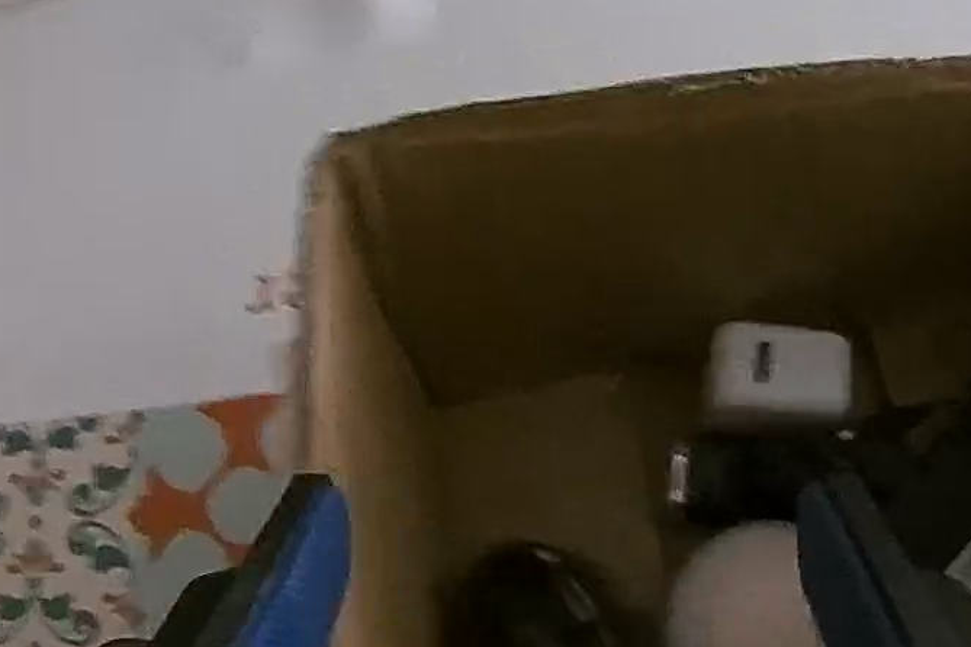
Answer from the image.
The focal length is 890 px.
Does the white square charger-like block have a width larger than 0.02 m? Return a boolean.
True
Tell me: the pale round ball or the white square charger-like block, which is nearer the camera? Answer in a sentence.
The pale round ball is in front.
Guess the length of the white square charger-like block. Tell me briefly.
0.046 m or so.
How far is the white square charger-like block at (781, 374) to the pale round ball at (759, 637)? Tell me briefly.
Somewhere around 0.080 m.
